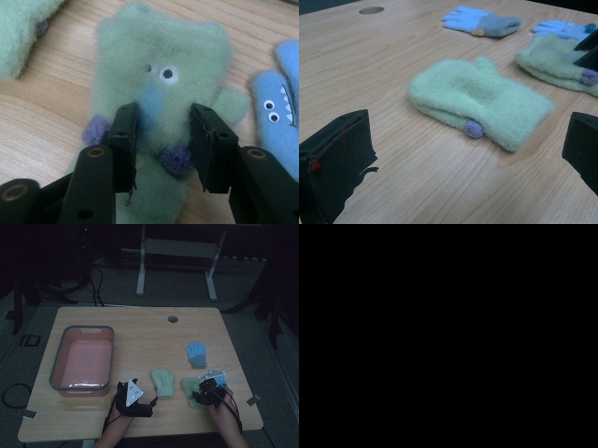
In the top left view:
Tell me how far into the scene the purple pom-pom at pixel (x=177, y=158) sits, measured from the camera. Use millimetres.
88mm.
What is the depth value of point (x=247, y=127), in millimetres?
116mm.
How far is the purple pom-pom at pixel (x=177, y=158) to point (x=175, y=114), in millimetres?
19mm.
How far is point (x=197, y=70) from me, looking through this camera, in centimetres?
8.8cm.
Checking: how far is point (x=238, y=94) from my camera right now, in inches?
4.5in.
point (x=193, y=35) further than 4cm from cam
Yes.
